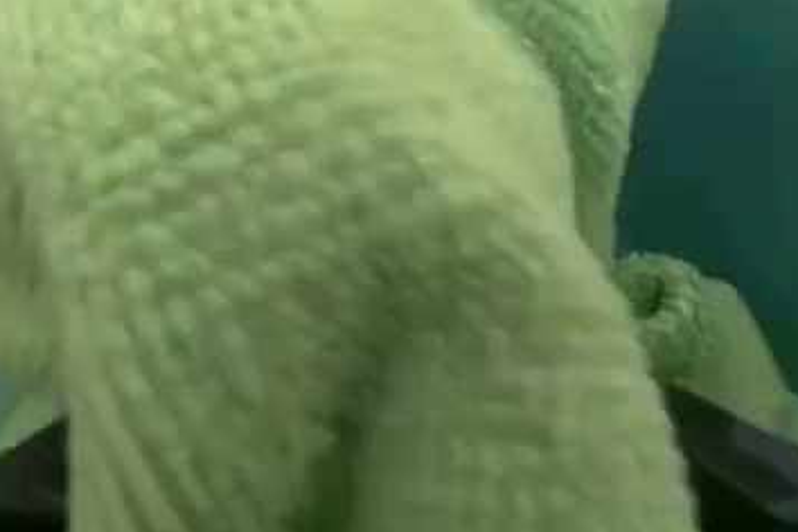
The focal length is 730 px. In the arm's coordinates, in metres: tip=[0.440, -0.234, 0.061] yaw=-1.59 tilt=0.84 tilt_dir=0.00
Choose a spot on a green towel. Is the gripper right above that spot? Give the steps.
Green towel: pixel (305, 222)
Going straight down, the gripper lands at: (379, 348)
Offset right in the picture: about -0.010 m
Offset up in the picture: about -0.007 m (measured parallel to the ground, though from here the point appears above the landing spot)
Picture right, in the arm's axes = (cos(yaw), sin(yaw)) = (cos(-1.59), sin(-1.59)) = (-0.019, -1.000)
Picture up, in the arm's axes = (-sin(yaw), cos(yaw)) = (1.000, -0.019)
Move = offset right * picture right + offset up * picture up = -0.010 * (-0.019, -1.000) + (-0.007) * (1.000, -0.019) = (-0.007, 0.010) m
Target = tip + move = (0.440, -0.234) + (-0.007, 0.010) = (0.433, -0.224) m
Length of the move = sqrt((-0.007)^2 + 0.010^2) = 0.012 m
Lined up (within 0.02 m)? 0.012 < 0.02, so yes
